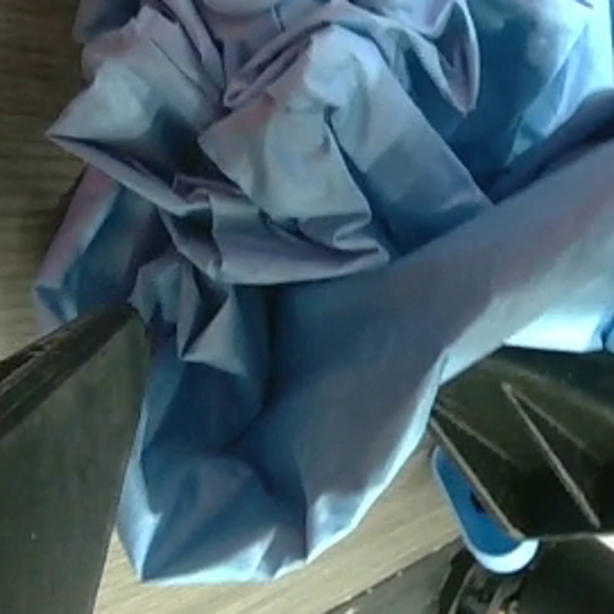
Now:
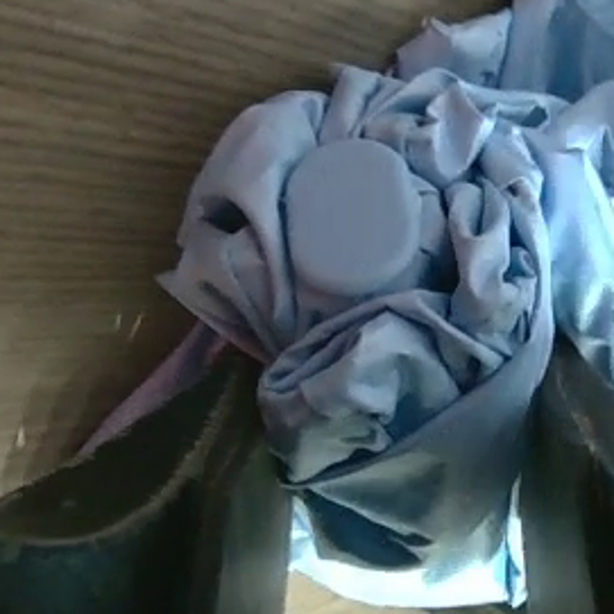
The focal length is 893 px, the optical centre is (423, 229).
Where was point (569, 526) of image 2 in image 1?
on the gripper
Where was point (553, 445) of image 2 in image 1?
on the gripper
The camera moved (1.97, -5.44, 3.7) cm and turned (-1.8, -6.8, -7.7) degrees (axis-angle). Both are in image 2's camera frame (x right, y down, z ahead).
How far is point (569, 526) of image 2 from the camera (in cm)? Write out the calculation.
Same point in image 1: it moves with the camera, so can't triangulate
Estimated depth ≈ 8.4 cm
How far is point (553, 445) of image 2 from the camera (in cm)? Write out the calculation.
Same point in image 1: it moves with the camera, so can't triangulate
Estimated depth ≈ 9.4 cm
